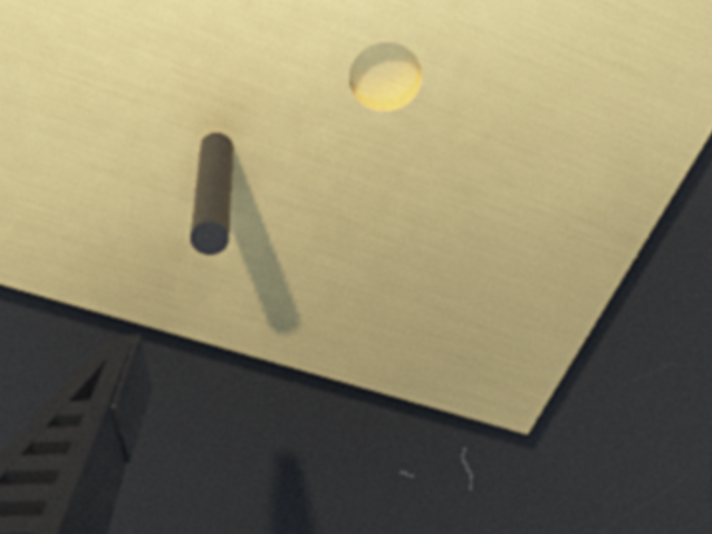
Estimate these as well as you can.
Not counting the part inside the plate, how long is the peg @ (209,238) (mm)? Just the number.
39

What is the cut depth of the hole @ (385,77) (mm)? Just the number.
6

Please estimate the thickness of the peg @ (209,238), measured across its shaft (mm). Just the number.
7

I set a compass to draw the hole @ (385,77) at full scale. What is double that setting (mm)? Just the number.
16

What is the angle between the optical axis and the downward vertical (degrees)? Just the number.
32

